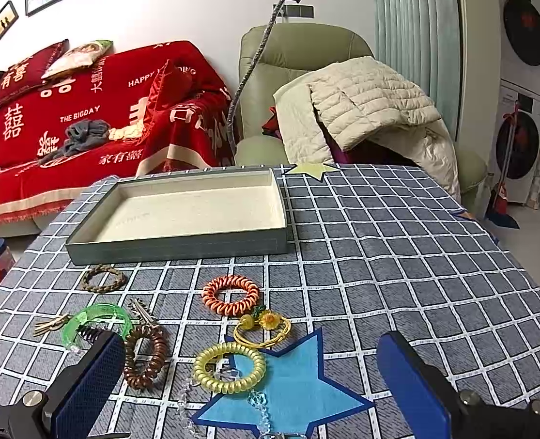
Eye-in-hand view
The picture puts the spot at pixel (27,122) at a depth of 1457 millimeters.
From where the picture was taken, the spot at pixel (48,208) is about 1125 millimeters away.
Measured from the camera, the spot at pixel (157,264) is 339 millimeters away.
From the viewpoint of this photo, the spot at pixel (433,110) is 809 millimeters away.
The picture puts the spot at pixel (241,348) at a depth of 228 millimeters.
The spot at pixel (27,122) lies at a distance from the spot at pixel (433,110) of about 2275 millimeters.
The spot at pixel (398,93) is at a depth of 803 millimeters.
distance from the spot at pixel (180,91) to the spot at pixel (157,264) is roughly 1162 millimeters
